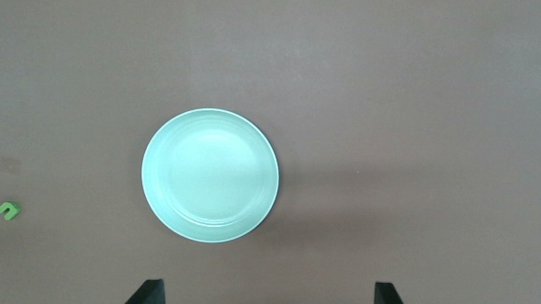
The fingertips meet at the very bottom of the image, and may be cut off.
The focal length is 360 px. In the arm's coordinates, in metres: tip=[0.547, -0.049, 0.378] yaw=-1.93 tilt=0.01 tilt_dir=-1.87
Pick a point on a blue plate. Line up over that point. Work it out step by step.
Blue plate: pixel (208, 173)
Spot straight below the gripper: (283, 171)
Error right in the image ≈ -0.112 m
Error up in the image ≈ 0.000 m
Image right, in the arm's axes = (cos(yaw), sin(yaw)) = (cos(-1.93), sin(-1.93)) = (-0.352, -0.936)
Image up, in the arm's axes = (-sin(yaw), cos(yaw)) = (0.936, -0.352)
Move = error right × image right + error up × image up = -0.112 × (-0.352, -0.936) + 0.000 × (0.936, -0.352) = (0.039, 0.105) m
Goal = tip + move = (0.547, -0.049) + (0.039, 0.105) = (0.586, 0.056) m
Length of the move = √(0.039² + 0.105²) = 0.112 m
Already lined up (within 0.02 m)? 0.112 ≥ 0.02, so no
